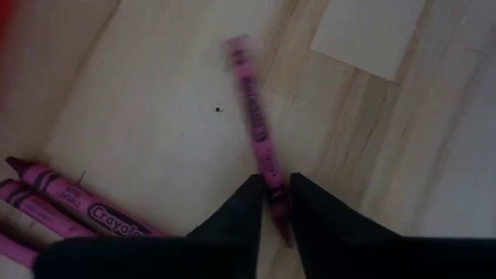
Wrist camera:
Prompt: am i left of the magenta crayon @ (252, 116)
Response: no

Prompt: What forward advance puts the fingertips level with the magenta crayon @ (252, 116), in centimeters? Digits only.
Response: 0.8

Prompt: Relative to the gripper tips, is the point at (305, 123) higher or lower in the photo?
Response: higher

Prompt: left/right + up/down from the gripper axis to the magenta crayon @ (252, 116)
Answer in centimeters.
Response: left by 1.0 and up by 2.8

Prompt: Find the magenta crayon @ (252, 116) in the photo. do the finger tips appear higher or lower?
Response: lower

